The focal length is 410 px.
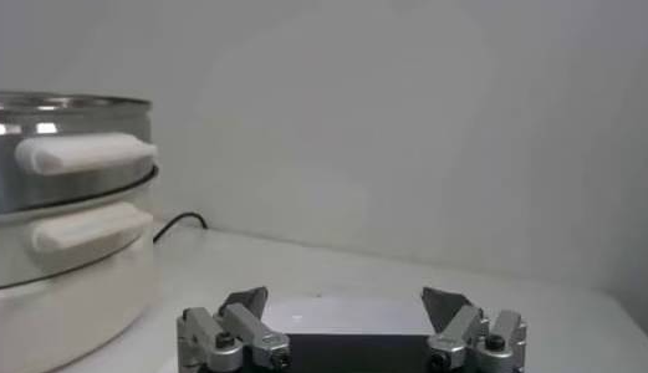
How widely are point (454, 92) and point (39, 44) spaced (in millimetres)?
710

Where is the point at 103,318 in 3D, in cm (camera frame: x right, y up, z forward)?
(-19.7, -11.8, 36.3)

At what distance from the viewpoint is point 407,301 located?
19.24 inches

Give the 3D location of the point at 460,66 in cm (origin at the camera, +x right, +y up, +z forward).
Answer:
(17.4, 15.2, 52.8)

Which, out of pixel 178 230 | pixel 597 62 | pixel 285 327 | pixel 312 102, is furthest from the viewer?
pixel 178 230

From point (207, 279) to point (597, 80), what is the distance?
20.90 inches

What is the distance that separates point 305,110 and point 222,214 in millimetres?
225

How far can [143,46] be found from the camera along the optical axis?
2.222ft

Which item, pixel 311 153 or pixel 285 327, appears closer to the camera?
pixel 285 327

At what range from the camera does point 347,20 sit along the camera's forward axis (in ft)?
1.84

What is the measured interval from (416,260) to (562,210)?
0.20 meters

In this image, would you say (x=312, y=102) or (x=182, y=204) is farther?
(x=182, y=204)

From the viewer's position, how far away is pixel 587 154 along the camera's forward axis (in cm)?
50.9

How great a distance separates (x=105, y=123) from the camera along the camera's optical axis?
337 mm

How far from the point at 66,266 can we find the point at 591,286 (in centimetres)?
61.3

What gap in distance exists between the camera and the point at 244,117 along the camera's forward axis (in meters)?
0.64

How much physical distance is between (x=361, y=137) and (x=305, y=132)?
84mm

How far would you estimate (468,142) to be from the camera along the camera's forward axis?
0.55 meters

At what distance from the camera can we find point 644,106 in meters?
0.48

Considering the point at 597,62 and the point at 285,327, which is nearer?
the point at 285,327

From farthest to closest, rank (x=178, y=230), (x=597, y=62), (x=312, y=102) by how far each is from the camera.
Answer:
(x=178, y=230), (x=312, y=102), (x=597, y=62)

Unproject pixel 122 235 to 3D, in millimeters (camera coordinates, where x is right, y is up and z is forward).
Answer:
(-183, -45, 373)

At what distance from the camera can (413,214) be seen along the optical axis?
589 millimetres
